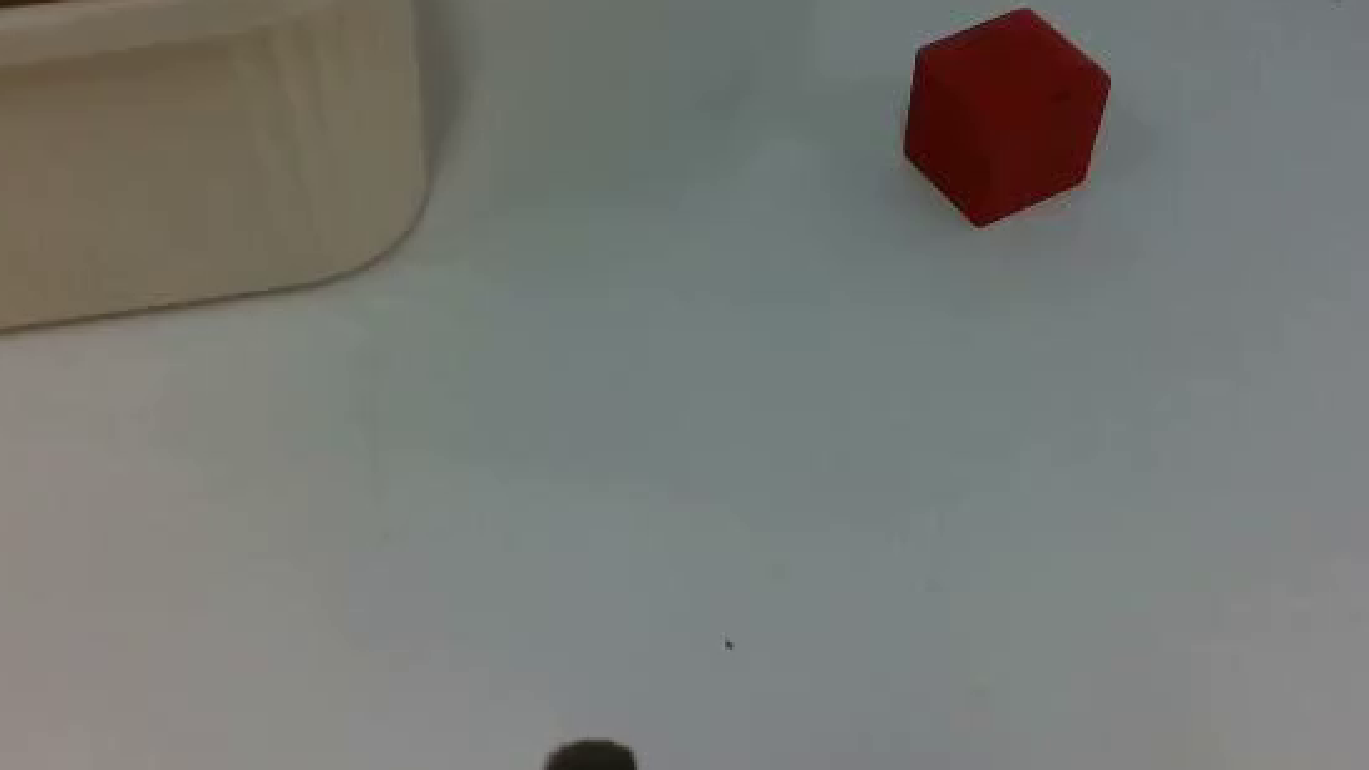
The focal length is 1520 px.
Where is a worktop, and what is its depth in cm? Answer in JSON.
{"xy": [911, 545], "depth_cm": 47.4}
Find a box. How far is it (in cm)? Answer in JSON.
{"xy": [161, 141], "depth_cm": 47.1}
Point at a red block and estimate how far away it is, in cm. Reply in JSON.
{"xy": [1009, 114], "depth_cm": 53.5}
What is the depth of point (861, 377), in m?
0.520
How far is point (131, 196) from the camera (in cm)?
48.7
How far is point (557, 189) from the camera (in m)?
0.584
